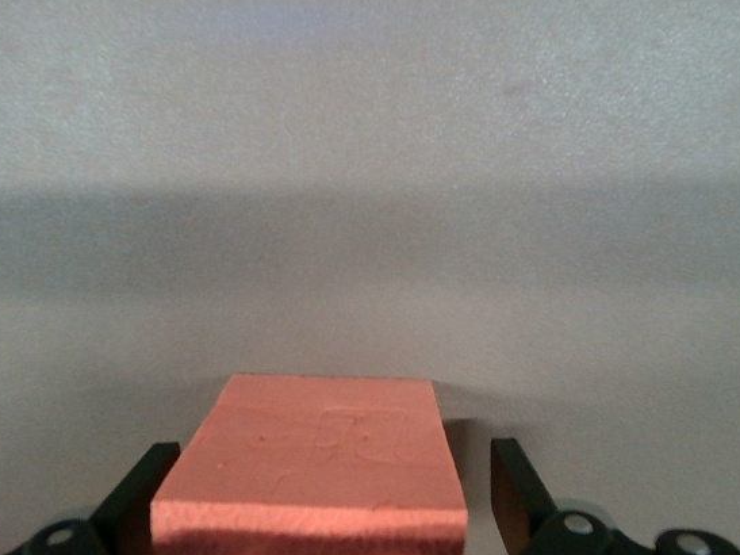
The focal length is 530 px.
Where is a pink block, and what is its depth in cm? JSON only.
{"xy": [310, 477], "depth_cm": 10.9}
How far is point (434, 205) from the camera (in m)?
0.147
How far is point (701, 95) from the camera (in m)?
0.142
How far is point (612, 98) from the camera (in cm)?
14.2
